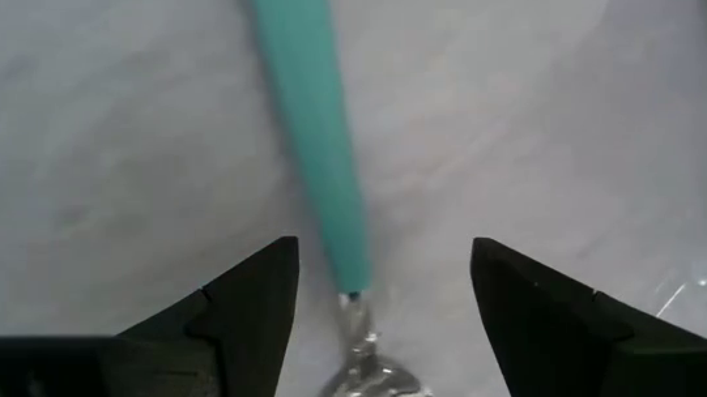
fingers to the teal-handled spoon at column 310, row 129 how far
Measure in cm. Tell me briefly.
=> About 3.8 centimeters straight-line.
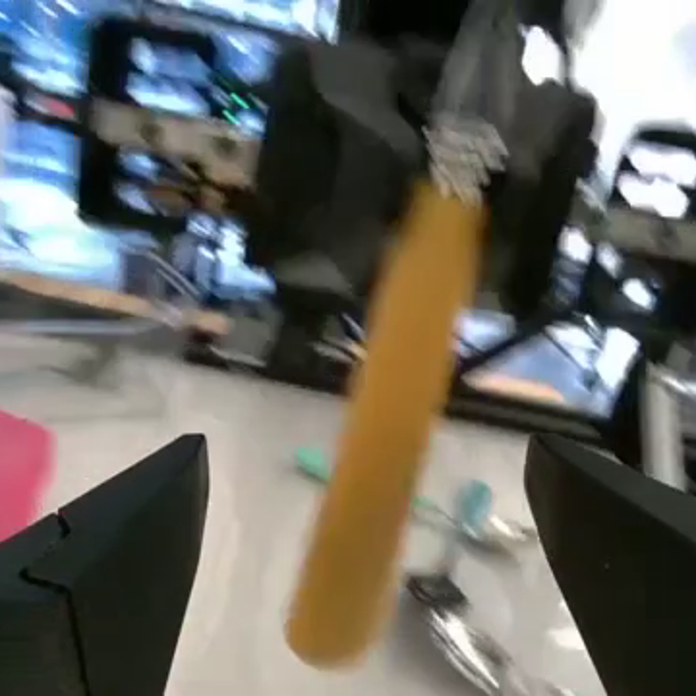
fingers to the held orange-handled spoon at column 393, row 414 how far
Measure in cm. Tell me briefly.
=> About 1.0 centimeters straight-line.
